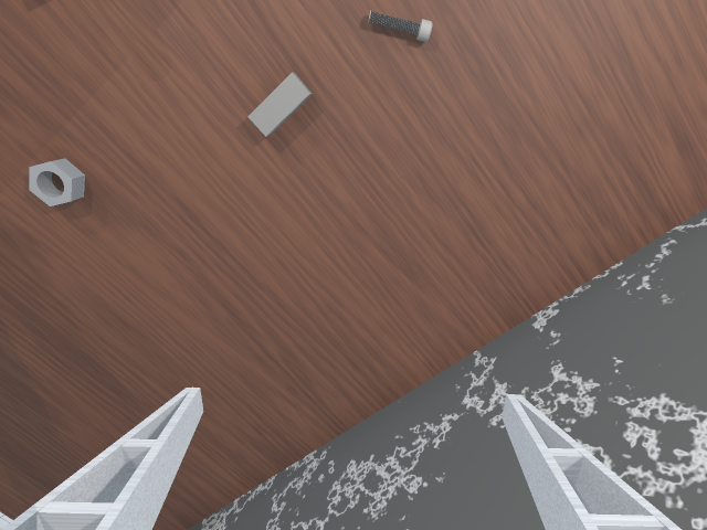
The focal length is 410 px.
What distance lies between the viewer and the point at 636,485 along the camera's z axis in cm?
27.2

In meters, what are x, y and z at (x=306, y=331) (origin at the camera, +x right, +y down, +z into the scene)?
(-0.053, 0.076, 0.471)

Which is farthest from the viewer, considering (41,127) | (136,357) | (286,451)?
(286,451)

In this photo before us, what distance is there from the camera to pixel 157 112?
38.3 centimetres

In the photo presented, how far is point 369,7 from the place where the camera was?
0.351 metres

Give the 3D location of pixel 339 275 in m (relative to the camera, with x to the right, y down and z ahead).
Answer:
(-0.015, 0.011, 0.444)

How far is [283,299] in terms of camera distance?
1.494 feet

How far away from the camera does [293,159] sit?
399 millimetres

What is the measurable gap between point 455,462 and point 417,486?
44 millimetres

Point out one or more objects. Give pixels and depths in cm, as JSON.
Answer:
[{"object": "nut", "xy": [49, 189], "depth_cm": 40.1}, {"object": "block", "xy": [280, 105], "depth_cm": 36.2}, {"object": "bolt", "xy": [403, 24], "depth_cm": 34.6}]

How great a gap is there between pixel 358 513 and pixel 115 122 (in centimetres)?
44.2

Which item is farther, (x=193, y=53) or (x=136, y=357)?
(x=136, y=357)

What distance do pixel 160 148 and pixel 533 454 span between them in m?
0.410

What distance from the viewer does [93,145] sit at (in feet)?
1.294

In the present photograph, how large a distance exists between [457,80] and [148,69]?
0.277 m

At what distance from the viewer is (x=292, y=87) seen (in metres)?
0.356

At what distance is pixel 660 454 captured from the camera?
277 mm

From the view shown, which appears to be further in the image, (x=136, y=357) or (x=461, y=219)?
(x=136, y=357)
